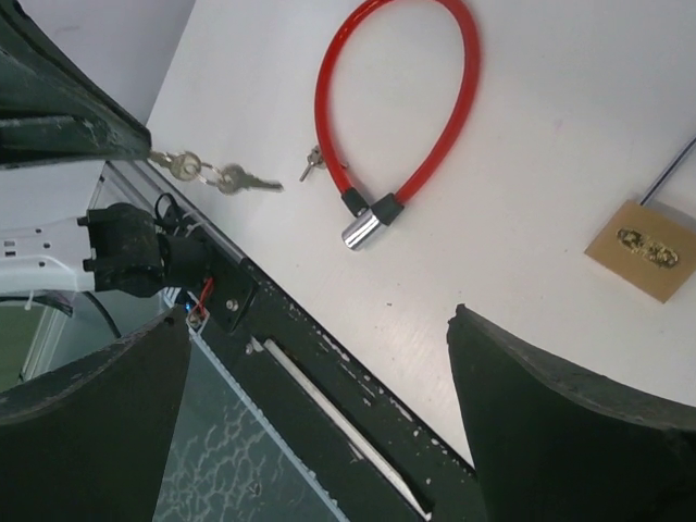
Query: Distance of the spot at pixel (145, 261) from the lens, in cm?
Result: Around 46.4 cm.
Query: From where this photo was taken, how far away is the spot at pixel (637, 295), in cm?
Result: Around 32.3 cm.
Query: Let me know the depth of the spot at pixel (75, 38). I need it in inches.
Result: Around 24.3 in.
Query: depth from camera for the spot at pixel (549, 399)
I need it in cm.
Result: Around 8.5 cm.
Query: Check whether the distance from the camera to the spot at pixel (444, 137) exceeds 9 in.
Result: Yes.
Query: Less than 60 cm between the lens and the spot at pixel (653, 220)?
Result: Yes.
